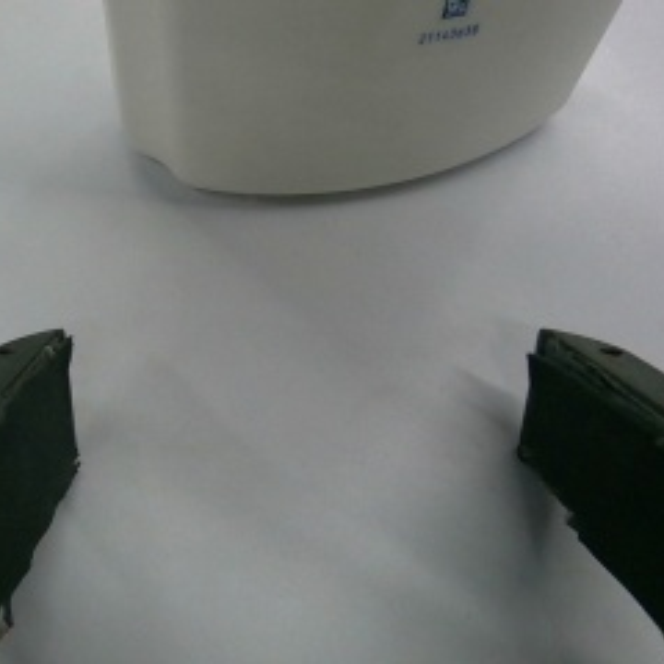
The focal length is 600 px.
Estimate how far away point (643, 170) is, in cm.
13.1
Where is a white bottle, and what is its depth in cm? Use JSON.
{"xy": [352, 95], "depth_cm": 10.3}
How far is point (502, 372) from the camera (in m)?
0.110
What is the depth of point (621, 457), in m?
0.069
